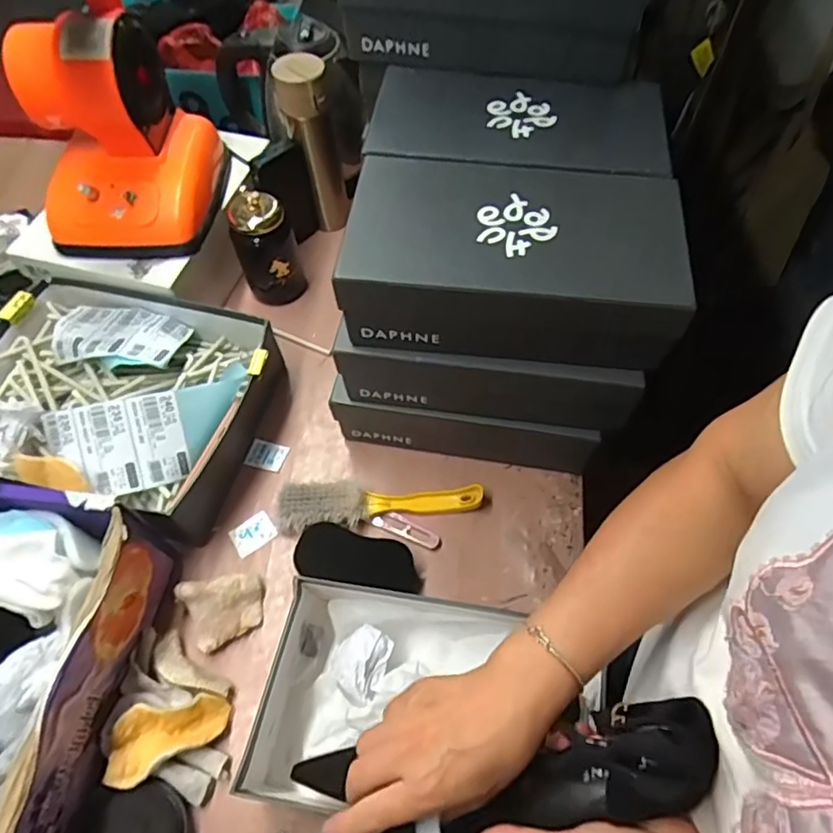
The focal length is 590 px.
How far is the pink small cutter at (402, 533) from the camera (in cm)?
67.0
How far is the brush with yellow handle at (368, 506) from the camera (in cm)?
66.7
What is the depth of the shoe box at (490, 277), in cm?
55.5
